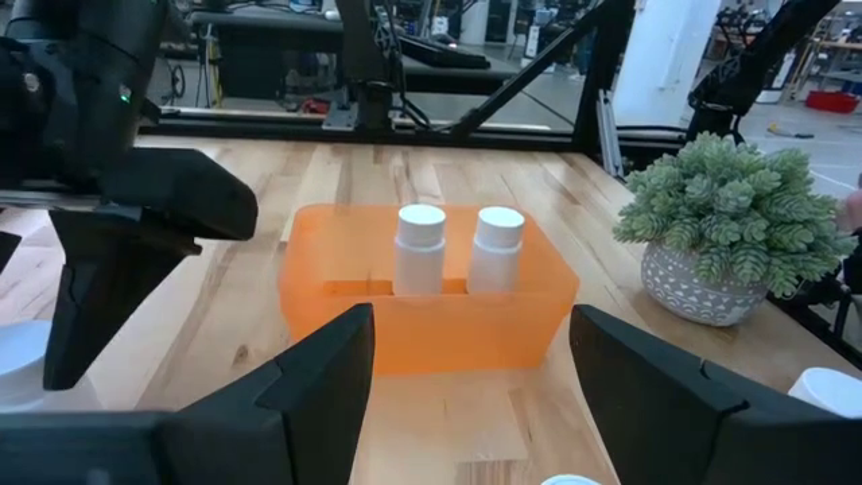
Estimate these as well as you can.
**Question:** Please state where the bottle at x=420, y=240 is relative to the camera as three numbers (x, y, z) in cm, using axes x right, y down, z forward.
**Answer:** (-1.0, -0.5, 30.9)

